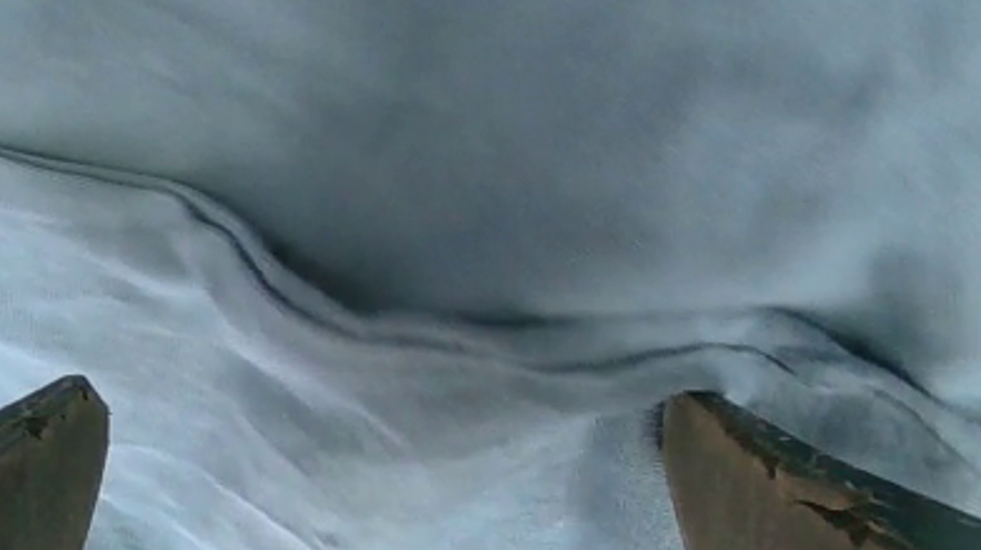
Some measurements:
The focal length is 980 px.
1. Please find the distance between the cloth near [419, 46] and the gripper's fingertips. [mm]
54
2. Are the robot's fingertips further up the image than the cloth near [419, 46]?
no
